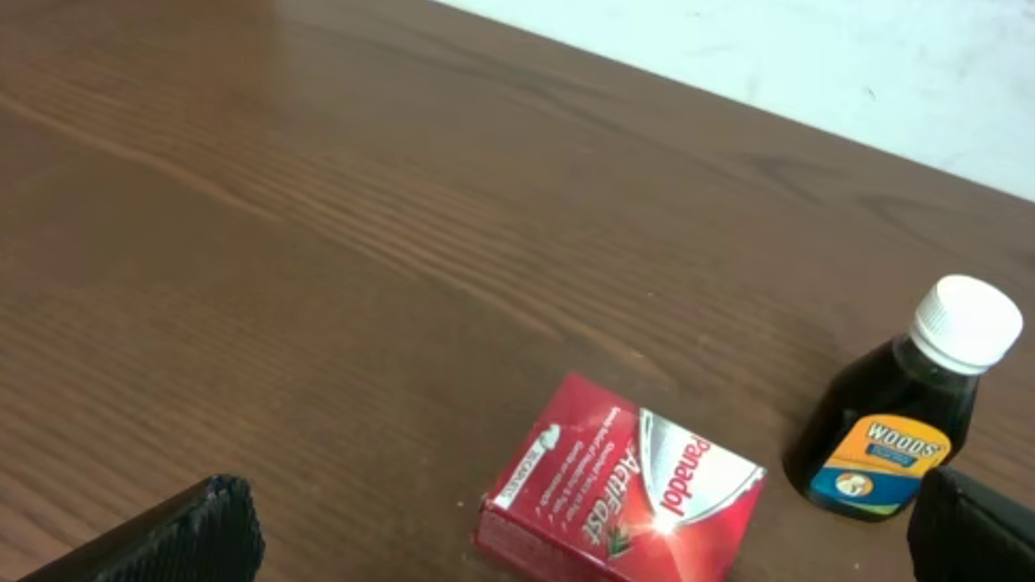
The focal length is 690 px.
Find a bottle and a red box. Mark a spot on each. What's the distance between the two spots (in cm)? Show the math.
Bottle: pixel (887, 430), depth ≈ 25.9 cm
Red box: pixel (617, 504), depth ≈ 24.1 cm
Difference across the image ≈ 10.5 cm
Depth difference = 25.9 - 24.1 = 1.8 cm
Total distance = sqrt(difference across the image^2 + depth difference^2) = sqrt(10.5^2 + 1.8^2) = 10.7 cm
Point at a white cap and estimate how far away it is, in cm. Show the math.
Position in the image: (968, 323)
Edge pixels: (939, 365), (991, 287)
Size in the image = sqrt((991 - 939)^2 + (365 - 287)^2) = 94 px
Real size ≈ 3.3 cm
Distance = focal length * real size / size in the image = 690 * 3.3 / 94 = 24.2 cm
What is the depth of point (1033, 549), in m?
0.07
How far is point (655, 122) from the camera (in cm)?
54.7
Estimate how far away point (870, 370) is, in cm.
26.2
